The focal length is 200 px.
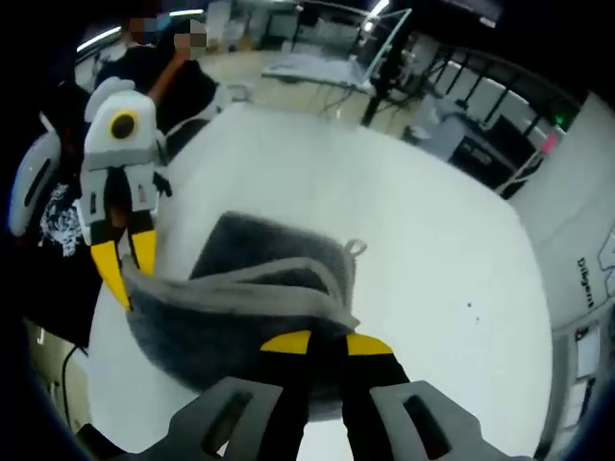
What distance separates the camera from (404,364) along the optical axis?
0.700 ft

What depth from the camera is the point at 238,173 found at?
32.1 centimetres

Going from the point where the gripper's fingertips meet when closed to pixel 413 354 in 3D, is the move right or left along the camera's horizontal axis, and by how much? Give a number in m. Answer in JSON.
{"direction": "right", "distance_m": 0.117}

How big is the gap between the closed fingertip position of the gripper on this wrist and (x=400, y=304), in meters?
0.171

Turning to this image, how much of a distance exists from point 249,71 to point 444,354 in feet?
12.585

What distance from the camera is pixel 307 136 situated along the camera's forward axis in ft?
1.390

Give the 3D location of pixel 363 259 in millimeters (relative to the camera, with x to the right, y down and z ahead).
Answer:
(64, 31, 286)

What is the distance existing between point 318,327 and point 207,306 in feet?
0.245

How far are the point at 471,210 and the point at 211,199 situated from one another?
0.612m

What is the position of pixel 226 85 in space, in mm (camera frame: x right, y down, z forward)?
(-452, -743, 711)

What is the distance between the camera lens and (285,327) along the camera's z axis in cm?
11.4

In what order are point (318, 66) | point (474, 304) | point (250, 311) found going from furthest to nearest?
1. point (318, 66)
2. point (474, 304)
3. point (250, 311)

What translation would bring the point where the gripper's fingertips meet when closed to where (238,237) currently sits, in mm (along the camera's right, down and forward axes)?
(-107, -56, 102)

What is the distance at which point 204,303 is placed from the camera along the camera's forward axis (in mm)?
116

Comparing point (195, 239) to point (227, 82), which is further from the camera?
point (227, 82)

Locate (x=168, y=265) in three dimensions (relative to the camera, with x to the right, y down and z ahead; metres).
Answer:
(-0.198, 0.036, 0.213)

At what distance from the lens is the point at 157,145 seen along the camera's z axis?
41.4 centimetres

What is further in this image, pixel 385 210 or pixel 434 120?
pixel 434 120

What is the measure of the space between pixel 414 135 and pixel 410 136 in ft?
0.214

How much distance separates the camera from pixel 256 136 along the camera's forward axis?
1.272 feet

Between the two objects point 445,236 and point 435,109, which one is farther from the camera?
point 435,109

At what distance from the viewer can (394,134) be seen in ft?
7.511

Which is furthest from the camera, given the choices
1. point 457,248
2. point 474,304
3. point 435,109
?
point 435,109

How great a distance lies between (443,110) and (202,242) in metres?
2.394

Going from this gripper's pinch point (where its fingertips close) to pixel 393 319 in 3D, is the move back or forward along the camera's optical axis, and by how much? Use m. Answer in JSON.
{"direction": "forward", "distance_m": 0.118}

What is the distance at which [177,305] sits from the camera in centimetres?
11.2

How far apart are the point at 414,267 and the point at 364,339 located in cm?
23.9
